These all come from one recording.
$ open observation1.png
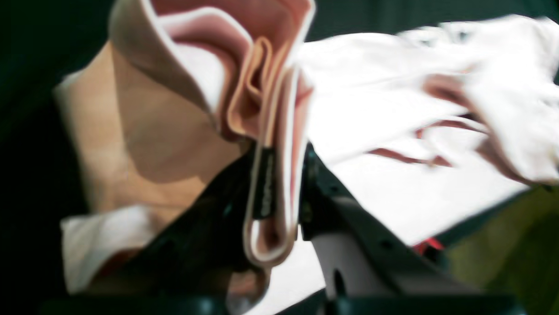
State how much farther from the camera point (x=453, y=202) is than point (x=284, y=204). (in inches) Something like 6.5 in.
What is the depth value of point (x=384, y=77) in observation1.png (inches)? Roughly 9.1 in from the viewpoint.
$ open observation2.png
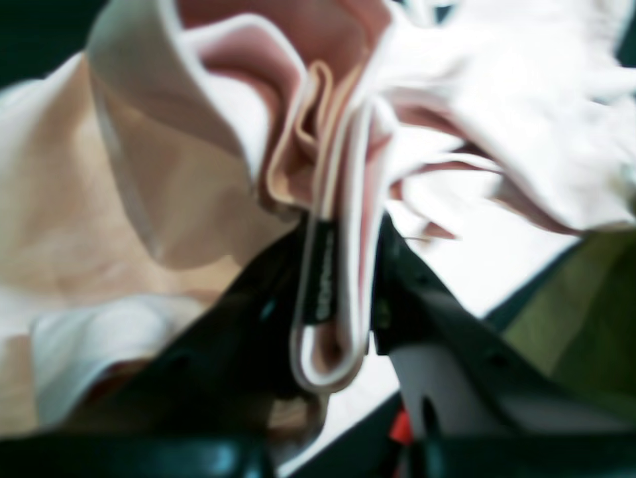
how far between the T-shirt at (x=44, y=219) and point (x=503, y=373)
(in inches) Roughly 6.3 in in a straight line.
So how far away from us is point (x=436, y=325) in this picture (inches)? Somewhere near 2.6 in.
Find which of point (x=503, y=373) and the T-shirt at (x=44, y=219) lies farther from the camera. The farther one is the T-shirt at (x=44, y=219).
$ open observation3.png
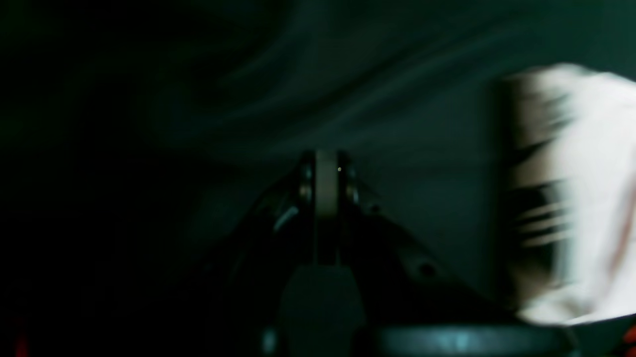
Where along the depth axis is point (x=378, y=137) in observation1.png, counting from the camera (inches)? Point (x=378, y=137) in observation1.png sits about 8.9 in away.
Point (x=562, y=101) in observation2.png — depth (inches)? It's roughly 8.8 in from the lens.
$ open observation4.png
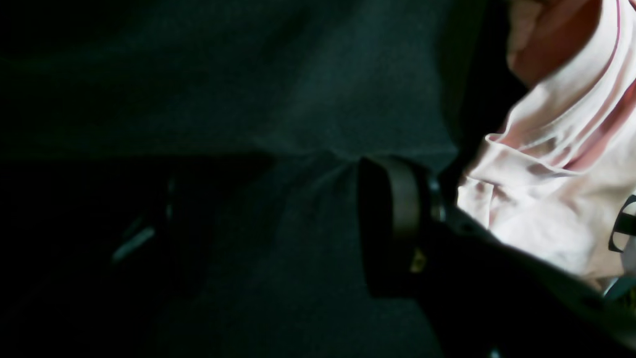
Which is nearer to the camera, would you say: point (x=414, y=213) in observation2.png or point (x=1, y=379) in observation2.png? Point (x=1, y=379) in observation2.png, it seems.
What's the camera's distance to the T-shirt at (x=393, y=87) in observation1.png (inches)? The depth is 9.2 in.
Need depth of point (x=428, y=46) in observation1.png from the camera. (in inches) 9.6 in, roughly.
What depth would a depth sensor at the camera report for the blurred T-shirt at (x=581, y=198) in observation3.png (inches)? The blurred T-shirt at (x=581, y=198) in observation3.png sits about 7.3 in away.
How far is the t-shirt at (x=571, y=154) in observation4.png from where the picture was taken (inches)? Depth: 7.3 in.
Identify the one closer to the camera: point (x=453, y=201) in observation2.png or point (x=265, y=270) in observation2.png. Pretty sure it's point (x=265, y=270) in observation2.png.
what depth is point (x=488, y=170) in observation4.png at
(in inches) Somewhere near 7.6 in.
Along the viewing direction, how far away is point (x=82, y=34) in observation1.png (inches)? 6.5 in from the camera.
